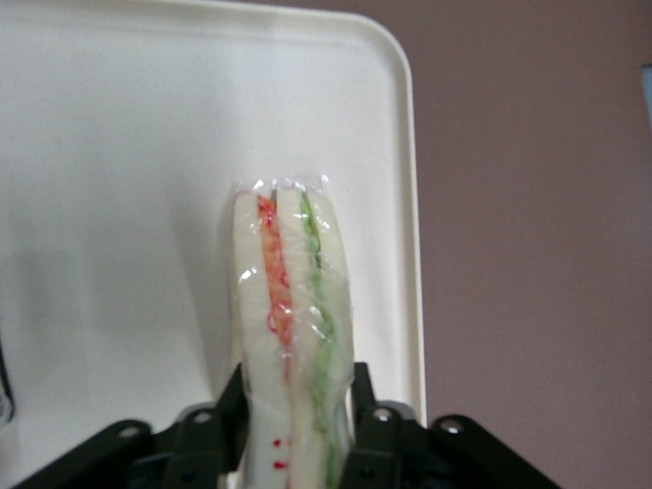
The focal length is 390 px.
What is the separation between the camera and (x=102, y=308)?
18.9cm

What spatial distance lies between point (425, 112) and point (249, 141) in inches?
4.20

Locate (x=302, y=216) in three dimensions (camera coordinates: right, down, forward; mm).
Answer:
(-12, -12, 165)

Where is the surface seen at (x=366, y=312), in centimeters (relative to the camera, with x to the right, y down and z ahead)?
(2.1, 3.9, 22.6)

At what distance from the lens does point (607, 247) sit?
275 mm

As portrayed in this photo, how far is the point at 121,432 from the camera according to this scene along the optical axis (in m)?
0.100

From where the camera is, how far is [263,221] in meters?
0.162

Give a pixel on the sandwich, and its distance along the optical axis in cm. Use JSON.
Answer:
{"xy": [290, 332], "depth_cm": 13.9}

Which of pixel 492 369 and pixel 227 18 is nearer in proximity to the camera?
pixel 227 18

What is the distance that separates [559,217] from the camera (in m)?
0.263

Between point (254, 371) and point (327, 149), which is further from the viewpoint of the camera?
point (327, 149)

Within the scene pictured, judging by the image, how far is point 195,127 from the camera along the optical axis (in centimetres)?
20.0

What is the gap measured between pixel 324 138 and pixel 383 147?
3.5cm

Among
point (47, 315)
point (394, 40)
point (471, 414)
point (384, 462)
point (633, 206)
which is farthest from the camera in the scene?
point (633, 206)

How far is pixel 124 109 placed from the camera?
19.1cm

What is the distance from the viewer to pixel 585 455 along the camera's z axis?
273mm

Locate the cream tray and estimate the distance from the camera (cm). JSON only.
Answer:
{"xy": [122, 153], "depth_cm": 19.1}

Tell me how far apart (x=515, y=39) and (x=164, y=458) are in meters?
0.292

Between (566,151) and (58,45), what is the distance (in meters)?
0.301
